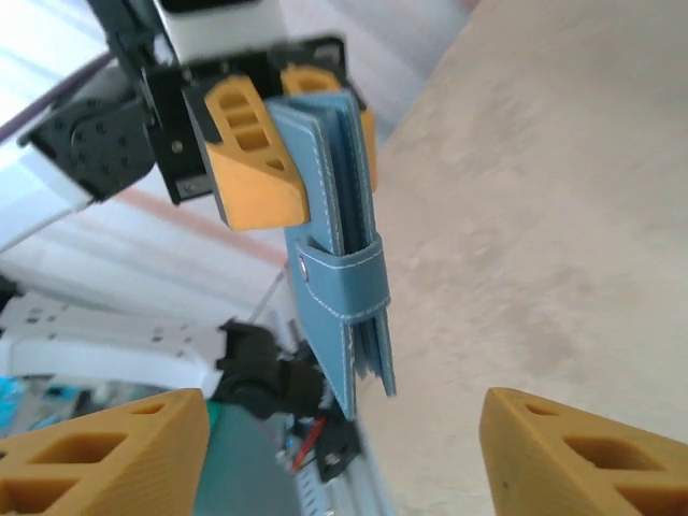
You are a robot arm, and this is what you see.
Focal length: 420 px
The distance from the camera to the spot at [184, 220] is 700 millimetres.
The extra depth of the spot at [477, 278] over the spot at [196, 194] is 185 millimetres.
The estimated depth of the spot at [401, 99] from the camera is 677 millimetres.
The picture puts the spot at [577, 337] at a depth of 299 millimetres.
